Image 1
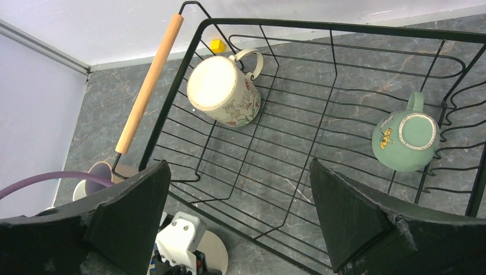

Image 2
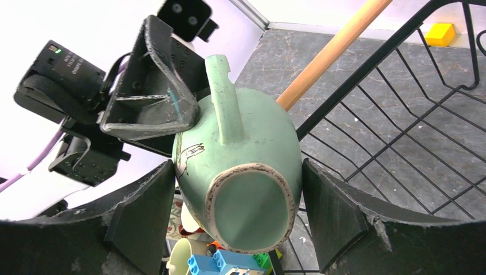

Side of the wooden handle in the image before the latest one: left.
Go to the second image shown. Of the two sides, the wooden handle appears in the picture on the right.
